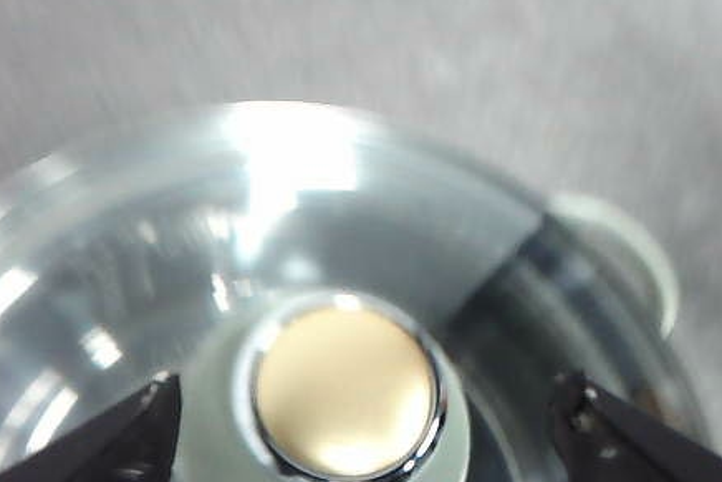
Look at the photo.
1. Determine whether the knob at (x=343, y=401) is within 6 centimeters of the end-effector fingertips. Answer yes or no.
Yes
